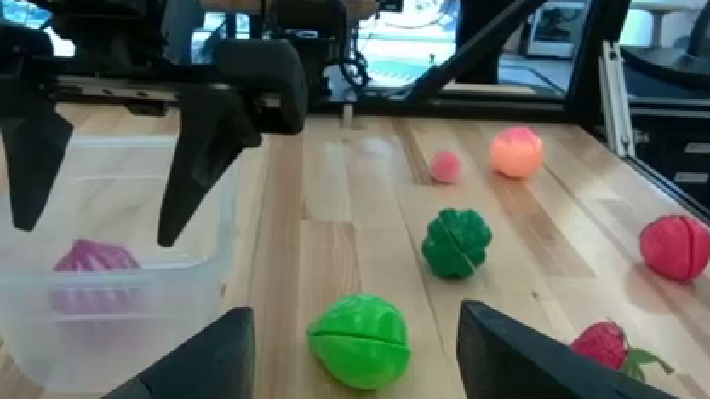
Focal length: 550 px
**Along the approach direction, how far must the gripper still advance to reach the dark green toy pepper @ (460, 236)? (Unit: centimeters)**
26.2

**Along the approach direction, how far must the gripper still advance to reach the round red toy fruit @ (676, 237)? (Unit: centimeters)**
28.0

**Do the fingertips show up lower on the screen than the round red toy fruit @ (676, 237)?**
yes

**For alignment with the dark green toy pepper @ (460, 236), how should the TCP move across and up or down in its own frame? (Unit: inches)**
right: 3.9, down: 3.0

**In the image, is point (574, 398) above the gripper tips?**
no

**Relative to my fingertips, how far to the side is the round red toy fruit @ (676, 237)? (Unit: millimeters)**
right: 264

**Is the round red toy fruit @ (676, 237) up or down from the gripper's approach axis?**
down

